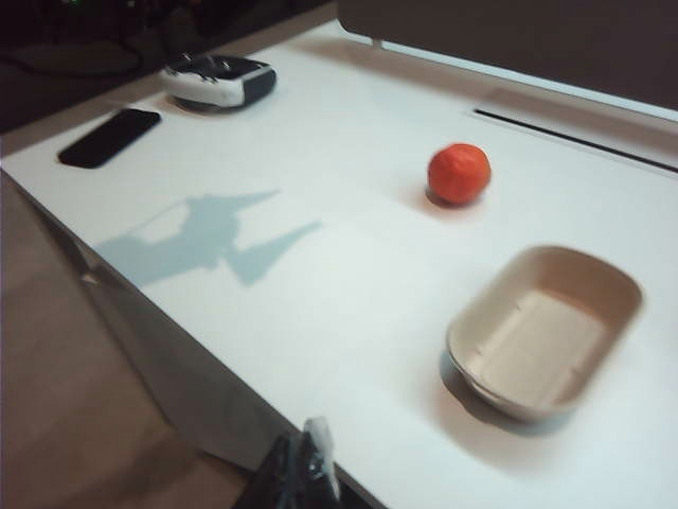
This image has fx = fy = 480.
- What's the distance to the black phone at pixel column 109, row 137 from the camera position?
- 77.4 centimeters from the camera.
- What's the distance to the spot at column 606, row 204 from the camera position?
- 58.4 centimeters from the camera.
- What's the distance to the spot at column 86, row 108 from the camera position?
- 207.5 centimeters from the camera.
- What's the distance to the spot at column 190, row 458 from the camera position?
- 115.1 centimeters from the camera.
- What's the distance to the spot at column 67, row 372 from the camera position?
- 136.4 centimeters from the camera.
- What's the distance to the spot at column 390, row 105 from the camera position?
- 81.7 centimeters from the camera.
